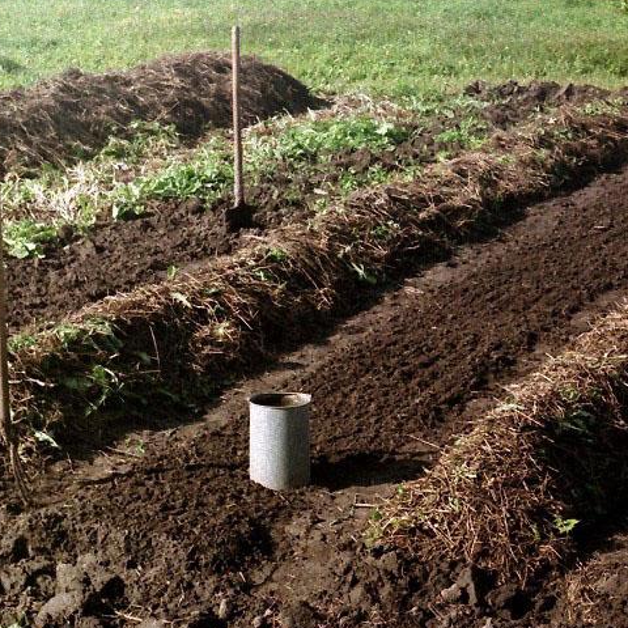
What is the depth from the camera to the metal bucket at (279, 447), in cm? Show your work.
Opposite edges: (279, 392), (279, 491)
True span across the line of sight ≈ 37.8 cm
Span in the image = 491 - 392 = 99 px
Focal length ≈ 1360 px
Depth = focal length × true span / span in the image = 1360 × 37.8 / 99 = 519.3 cm
